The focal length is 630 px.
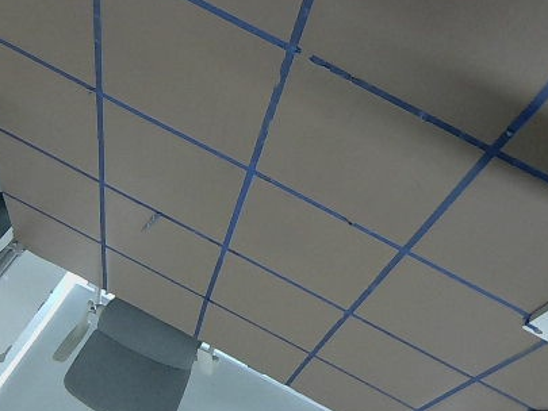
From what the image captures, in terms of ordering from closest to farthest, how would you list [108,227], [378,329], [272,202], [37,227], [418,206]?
[418,206] → [272,202] → [378,329] → [108,227] → [37,227]

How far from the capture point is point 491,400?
1.10 meters

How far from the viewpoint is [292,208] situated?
899mm

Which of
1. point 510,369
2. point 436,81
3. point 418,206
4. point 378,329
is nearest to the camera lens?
point 436,81

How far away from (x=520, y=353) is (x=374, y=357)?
0.30m

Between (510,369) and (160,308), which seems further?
(160,308)

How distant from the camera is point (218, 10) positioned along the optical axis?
0.67 meters

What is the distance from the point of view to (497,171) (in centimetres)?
67.5

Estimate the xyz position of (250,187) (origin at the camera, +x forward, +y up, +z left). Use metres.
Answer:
(0.902, 0.026, 0.033)

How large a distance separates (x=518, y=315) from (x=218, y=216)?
1.549 ft

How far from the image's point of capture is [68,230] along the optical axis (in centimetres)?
131.6

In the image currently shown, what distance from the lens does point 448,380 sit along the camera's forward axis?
111.1 cm

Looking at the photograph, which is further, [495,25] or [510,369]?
[510,369]

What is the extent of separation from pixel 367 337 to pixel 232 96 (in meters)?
0.55

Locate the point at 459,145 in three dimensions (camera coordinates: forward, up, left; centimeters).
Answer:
(67.1, 6.5, -20.0)

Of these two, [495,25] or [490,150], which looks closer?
[495,25]

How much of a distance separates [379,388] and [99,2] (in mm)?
910

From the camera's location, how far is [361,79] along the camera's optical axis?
2.159 ft

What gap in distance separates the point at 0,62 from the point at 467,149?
0.68 meters

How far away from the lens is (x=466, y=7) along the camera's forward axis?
0.54m

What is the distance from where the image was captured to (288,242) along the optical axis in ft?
3.20

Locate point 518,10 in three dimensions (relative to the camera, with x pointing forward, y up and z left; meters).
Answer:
(0.524, 0.166, -0.208)

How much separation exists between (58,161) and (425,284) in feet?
2.14
